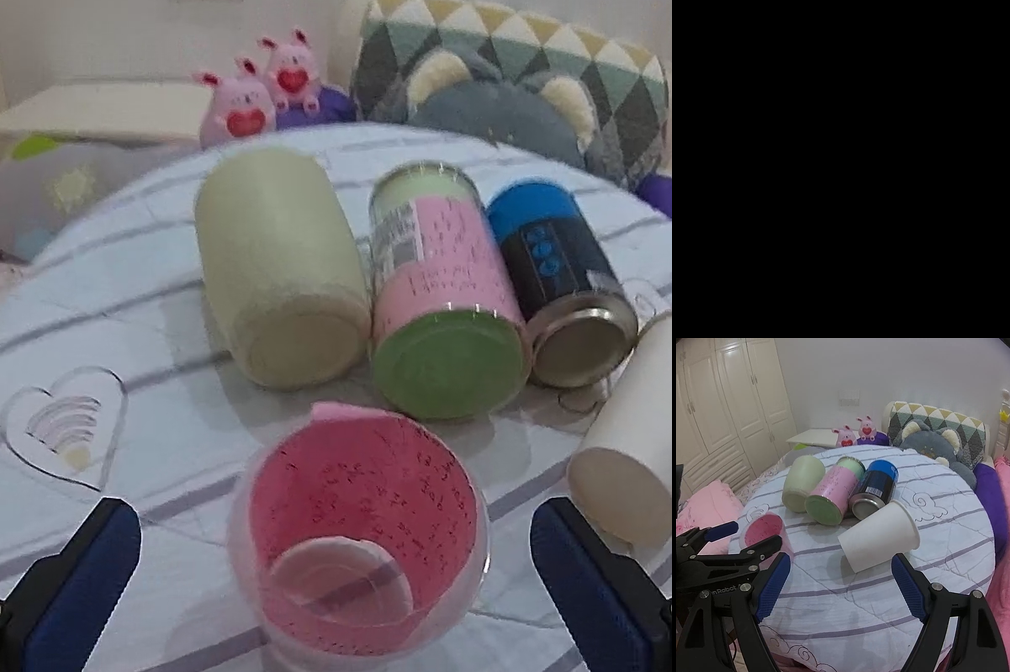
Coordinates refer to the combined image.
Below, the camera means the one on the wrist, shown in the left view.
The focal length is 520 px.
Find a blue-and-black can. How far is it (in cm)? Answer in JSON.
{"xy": [563, 281], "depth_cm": 21.5}
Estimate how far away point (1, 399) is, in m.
0.216
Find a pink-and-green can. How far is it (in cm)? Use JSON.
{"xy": [440, 302], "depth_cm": 18.9}
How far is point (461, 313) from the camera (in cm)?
18.7
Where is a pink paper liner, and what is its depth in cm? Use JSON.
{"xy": [358, 482], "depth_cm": 15.9}
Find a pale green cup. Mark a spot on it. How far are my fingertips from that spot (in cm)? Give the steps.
Where the fingertips would meet: pixel (330, 494), depth ≈ 13.1 cm
Pale green cup: pixel (281, 281), depth ≈ 20.0 cm
Forward = object depth - fingertip depth = 20.0 - 13.1 = 6.9 cm
Right of the fingertips ≈ -1.9 cm
Down from the fingertips ≈ -6.5 cm
Straight-line distance = √(forward² + right² + down²) = √(6.9² + (-1.9)² + (-6.5)²) = 9.7 cm
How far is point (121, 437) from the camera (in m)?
0.208
